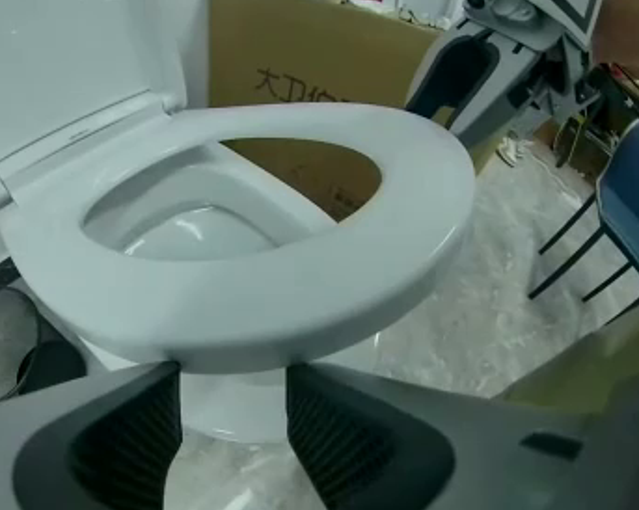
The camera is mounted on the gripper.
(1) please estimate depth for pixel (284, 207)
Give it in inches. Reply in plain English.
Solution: From where the picture was taken, pixel (284, 207) is about 15.3 inches away.
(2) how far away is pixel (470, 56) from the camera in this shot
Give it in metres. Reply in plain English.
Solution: The distance from the camera to pixel (470, 56) is 0.221 metres.
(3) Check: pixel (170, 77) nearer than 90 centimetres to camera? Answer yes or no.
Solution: Yes
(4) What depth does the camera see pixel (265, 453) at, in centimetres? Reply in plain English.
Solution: Measured from the camera, pixel (265, 453) is 58.1 centimetres away.
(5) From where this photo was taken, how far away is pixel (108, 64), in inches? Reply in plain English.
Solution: The camera sees pixel (108, 64) at a depth of 12.2 inches.
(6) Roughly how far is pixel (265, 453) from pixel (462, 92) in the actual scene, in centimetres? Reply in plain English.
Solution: The actual distance between pixel (265, 453) and pixel (462, 92) is close to 73.7 centimetres.
